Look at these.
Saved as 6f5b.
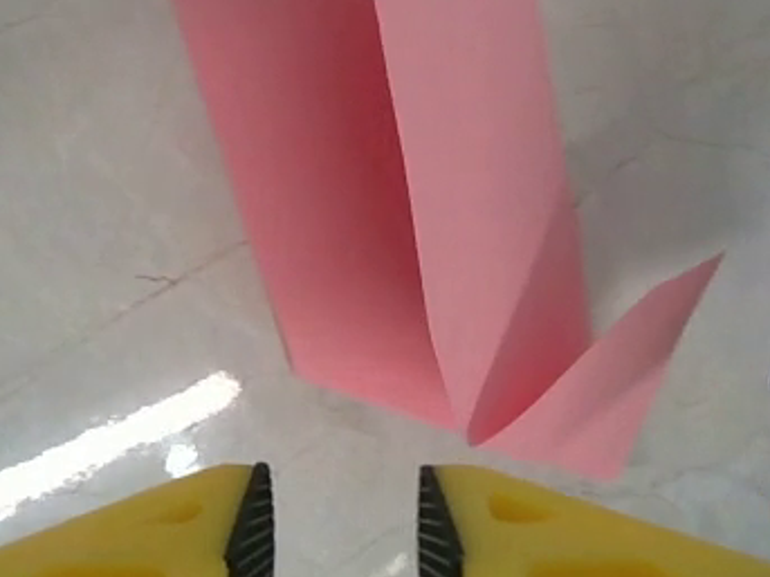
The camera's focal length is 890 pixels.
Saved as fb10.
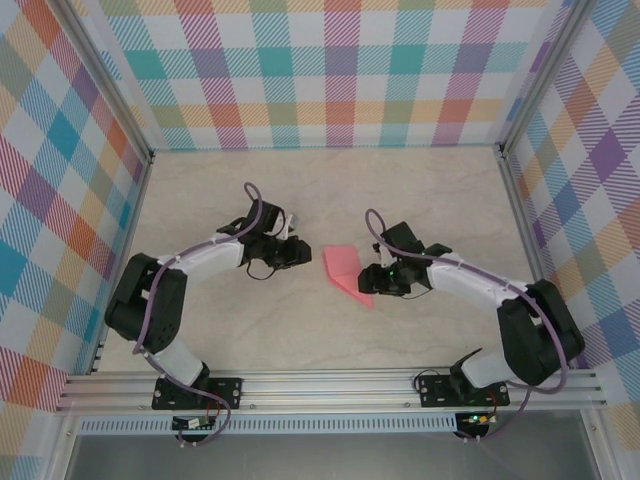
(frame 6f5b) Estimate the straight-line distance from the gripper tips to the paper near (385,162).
Approximately 109 mm.
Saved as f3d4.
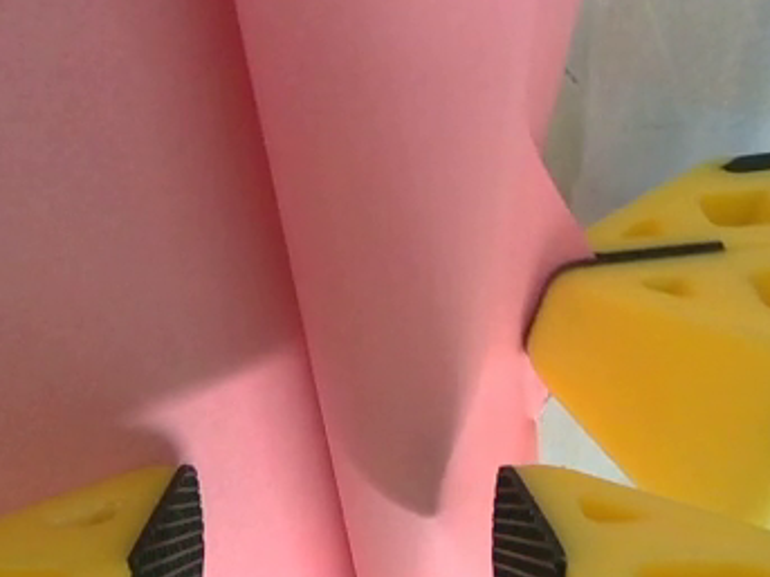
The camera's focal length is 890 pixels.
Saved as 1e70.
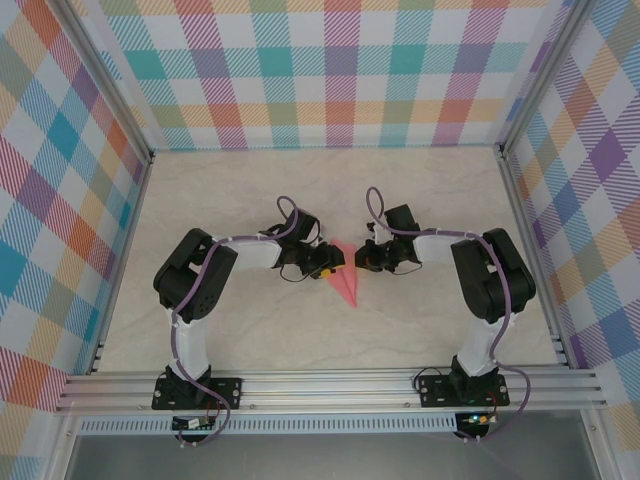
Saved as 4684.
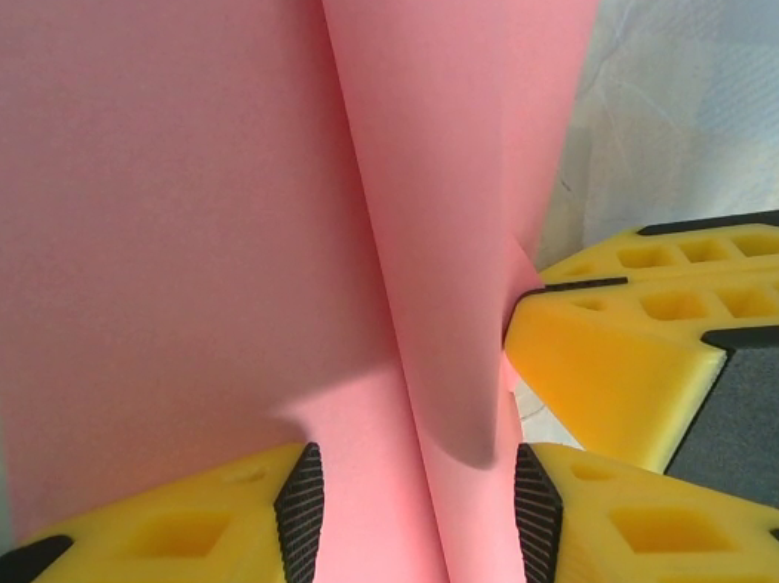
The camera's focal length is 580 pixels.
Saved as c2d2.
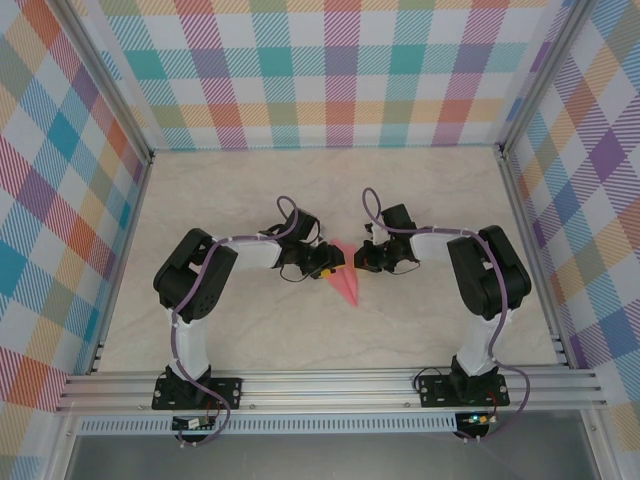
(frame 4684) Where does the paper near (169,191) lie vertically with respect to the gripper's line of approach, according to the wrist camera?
Up by 51 mm.
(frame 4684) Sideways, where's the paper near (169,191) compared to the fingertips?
Left by 27 mm.
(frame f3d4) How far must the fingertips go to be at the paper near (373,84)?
Approximately 46 mm.
